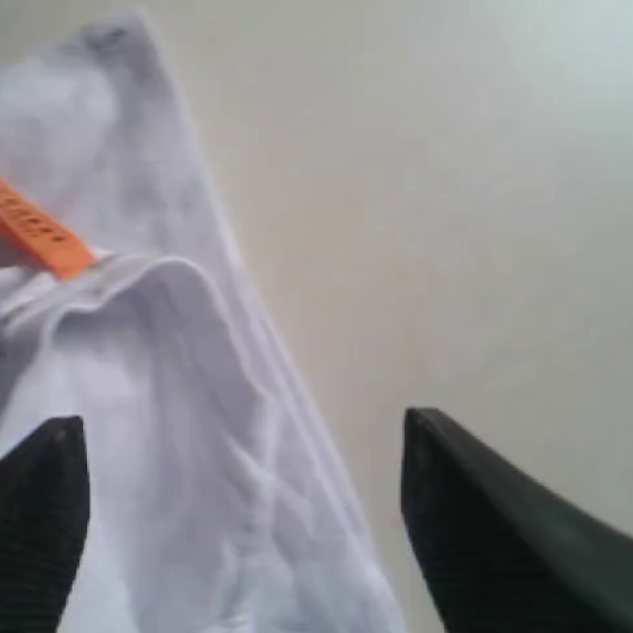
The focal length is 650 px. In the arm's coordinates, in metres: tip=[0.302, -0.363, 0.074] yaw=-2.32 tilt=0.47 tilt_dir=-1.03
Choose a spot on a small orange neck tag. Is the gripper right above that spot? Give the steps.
Small orange neck tag: at (20, 224)
Where the gripper would land: (204, 416)
Error right in the image ≈ -0.055 m
Error up in the image ≈ 0.057 m
Image right, in the arm's axes = (cos(yaw), sin(yaw)) = (cos(-2.32), sin(-2.32)) = (-0.681, -0.732)
Image up, in the arm's axes = (-sin(yaw), cos(yaw)) = (0.732, -0.681)
Move = error right · image right + error up · image up = -0.055 · (-0.681, -0.732) + 0.057 · (0.732, -0.681) = (0.079, 0.001) m
New position = tip + move = (0.302, -0.363) + (0.079, 0.001) = (0.381, -0.362) m
Length of the move = √(0.079² + 0.001²) = 0.079 m
Lined up (within 0.02 m)? 0.079 ≥ 0.02, so no
